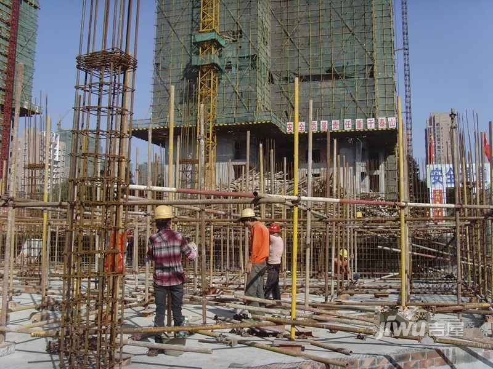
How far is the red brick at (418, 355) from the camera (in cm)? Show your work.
Edges: (412, 356), (425, 354)
True span ≈ 14.9 cm
Span in the image = sqrt((425 - 412)^2 + (356 - 354)^2) = 13 px
Focal length ≈ 500 px
Distance = focal length * true span / span in the image = 500 * 14.9 / 13 = 573.1 cm
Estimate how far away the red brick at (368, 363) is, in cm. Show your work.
Edges: (360, 368), (375, 358)
True span ≈ 21.0 cm
Span in the image = sqrt((375 - 360)^2 + (368 - 358)^2) = 18 px
Distance = focal length * true span / span in the image = 500 * 21.0 / 18 = 583.3 cm
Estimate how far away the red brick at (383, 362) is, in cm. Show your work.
Edges: (376, 365), (392, 365)
True span ≈ 18.5 cm
Span in the image = 392 - 376 = 16 px
Distance = focal length * true span / span in the image = 500 * 18.5 / 16 = 578.1 cm
